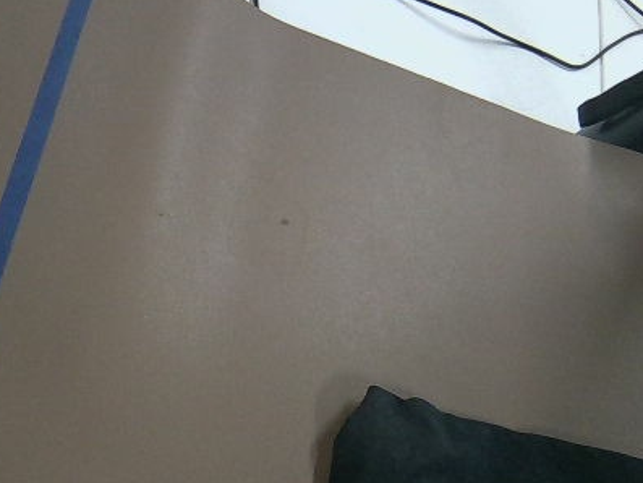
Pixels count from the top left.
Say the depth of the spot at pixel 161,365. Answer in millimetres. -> 311
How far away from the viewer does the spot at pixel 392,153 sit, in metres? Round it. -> 0.41
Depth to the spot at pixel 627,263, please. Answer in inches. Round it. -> 17
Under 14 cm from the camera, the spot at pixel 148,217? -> nope
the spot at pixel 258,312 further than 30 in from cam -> nope
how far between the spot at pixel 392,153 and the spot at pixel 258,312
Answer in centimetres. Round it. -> 12
